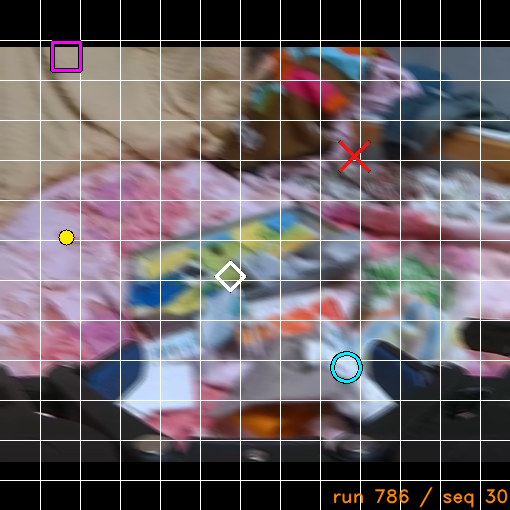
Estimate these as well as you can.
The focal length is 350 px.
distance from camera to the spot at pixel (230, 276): 23in
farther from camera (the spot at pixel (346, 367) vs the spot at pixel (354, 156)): the spot at pixel (354, 156)
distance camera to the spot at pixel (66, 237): 27in
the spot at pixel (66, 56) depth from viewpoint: 35in
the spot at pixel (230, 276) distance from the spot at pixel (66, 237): 16in
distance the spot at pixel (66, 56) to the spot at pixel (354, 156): 38in
